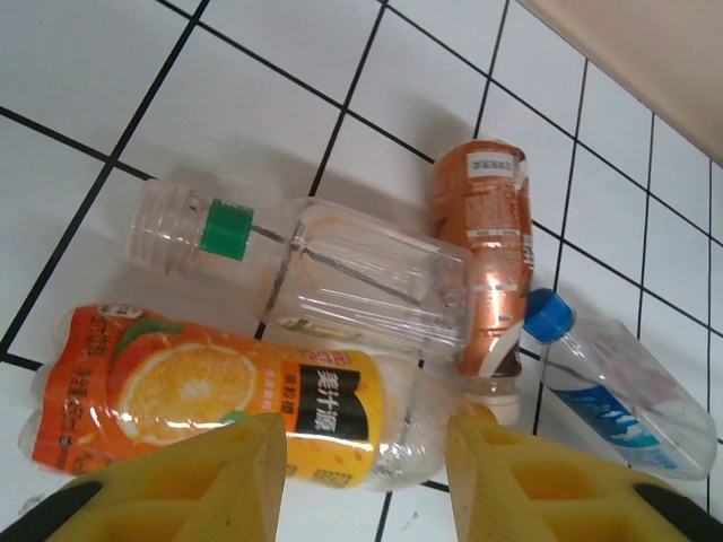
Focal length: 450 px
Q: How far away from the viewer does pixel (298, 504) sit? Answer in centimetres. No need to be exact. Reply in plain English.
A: Measured from the camera, pixel (298, 504) is 23 centimetres away.
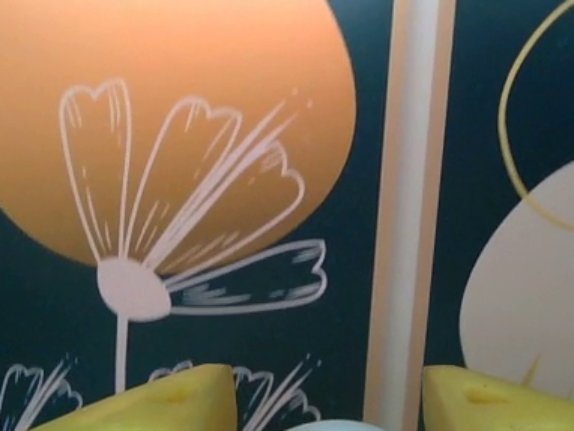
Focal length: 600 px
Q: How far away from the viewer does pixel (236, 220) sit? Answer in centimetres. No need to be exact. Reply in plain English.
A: Measured from the camera, pixel (236, 220) is 42 centimetres away.
